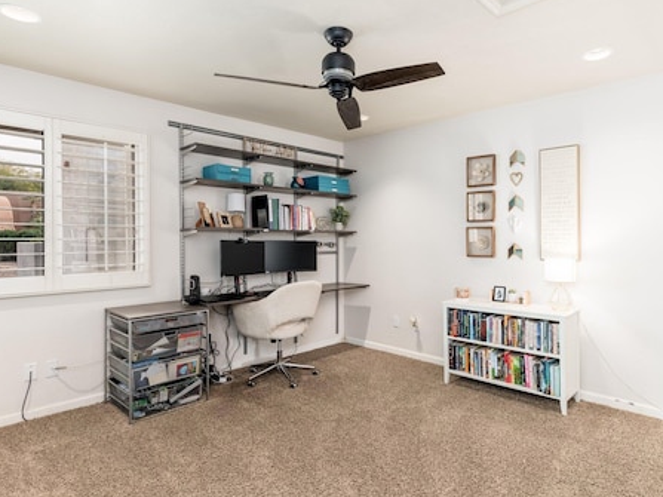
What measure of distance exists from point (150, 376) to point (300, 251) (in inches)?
71.8

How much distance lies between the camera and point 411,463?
242cm

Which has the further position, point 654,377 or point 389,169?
point 389,169

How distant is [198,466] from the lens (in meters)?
2.57

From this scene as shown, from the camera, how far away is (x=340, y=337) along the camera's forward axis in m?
5.28

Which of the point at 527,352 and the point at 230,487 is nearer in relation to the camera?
the point at 230,487

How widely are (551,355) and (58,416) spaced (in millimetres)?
3600

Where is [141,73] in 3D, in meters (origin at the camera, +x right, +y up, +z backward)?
(-1.33, 1.25, -3.22)

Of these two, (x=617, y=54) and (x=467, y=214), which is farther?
(x=467, y=214)

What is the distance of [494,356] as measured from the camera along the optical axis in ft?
11.1

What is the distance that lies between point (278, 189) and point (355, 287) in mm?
1352

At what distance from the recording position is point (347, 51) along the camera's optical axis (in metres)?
2.67

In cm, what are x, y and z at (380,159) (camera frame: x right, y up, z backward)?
(57, 101, -481)

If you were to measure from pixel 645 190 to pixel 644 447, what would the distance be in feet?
5.65

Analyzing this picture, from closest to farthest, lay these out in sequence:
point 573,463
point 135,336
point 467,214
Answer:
point 573,463, point 135,336, point 467,214

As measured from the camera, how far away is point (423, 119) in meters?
4.20

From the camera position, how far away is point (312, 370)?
419cm

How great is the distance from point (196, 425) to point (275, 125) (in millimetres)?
2931

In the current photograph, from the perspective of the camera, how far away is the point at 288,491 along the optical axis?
2250 millimetres

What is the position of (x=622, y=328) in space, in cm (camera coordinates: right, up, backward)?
(218, -60, -298)

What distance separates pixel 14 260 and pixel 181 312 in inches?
44.2

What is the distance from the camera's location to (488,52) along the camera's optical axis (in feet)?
8.60

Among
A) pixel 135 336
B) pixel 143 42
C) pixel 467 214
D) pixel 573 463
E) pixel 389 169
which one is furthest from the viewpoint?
pixel 389 169
